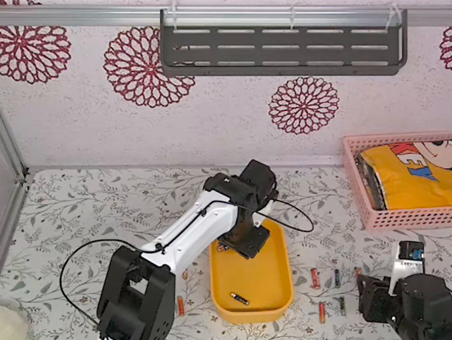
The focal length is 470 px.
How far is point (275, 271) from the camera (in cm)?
103.8
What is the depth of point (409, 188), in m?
1.08
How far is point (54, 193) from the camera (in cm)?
119.5
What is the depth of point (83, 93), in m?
1.11
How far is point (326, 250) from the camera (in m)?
1.09
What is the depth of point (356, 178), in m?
1.12
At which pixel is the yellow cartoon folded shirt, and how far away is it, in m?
(431, 173), 1.132 m
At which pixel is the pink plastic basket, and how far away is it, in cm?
(401, 179), 109.1 cm
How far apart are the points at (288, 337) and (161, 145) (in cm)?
58.9
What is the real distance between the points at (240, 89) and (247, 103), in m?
0.04
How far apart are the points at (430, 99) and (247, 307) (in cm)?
67.5
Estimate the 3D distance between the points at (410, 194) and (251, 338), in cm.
49.1
